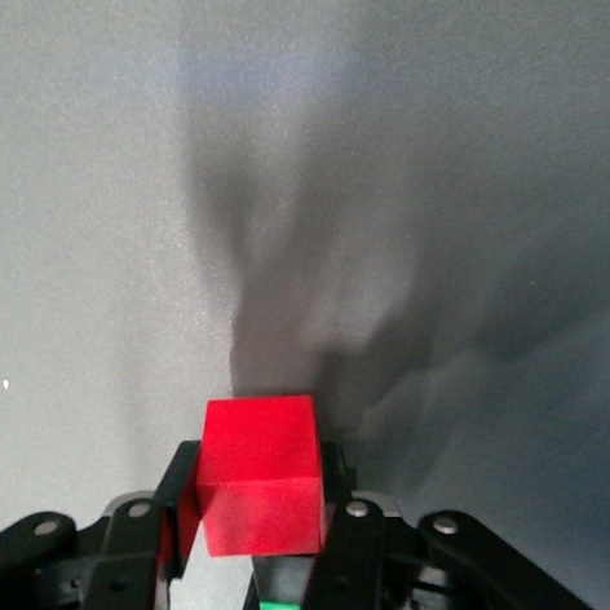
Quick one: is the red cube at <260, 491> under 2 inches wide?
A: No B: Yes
B: Yes
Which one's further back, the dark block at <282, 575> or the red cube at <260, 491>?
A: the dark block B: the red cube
A: the dark block
